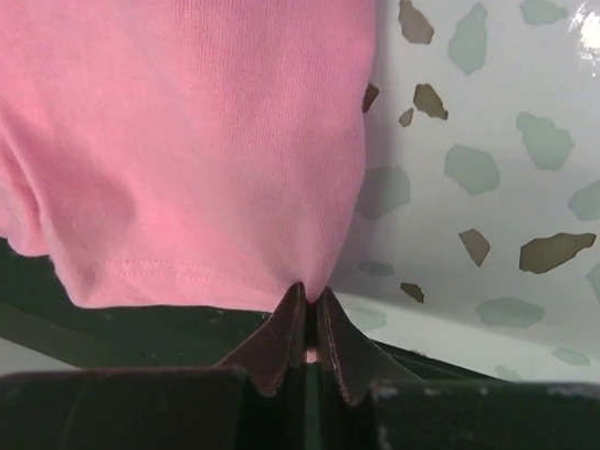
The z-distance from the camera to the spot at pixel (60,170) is 14 cm.
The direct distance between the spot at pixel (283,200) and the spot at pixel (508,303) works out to 8 cm.
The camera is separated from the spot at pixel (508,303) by 13 cm.
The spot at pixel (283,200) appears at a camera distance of 12 cm.
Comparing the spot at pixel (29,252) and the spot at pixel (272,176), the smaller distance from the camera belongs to the spot at pixel (272,176).
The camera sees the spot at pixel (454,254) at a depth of 13 cm.
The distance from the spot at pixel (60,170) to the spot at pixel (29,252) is 5 cm.
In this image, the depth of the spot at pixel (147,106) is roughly 12 cm.
